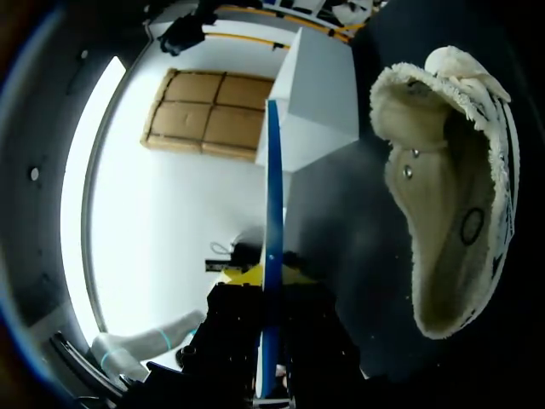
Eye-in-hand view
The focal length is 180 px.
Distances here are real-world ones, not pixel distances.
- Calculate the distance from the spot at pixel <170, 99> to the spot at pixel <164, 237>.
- roughly 120.5 cm
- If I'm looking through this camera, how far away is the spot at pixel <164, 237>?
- roughly 132.5 cm
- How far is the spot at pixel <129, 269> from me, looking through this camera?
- roughly 121.7 cm
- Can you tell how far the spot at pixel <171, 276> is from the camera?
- roughly 132.7 cm
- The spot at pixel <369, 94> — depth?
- roughly 25.7 cm
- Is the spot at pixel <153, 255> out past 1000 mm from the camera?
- yes
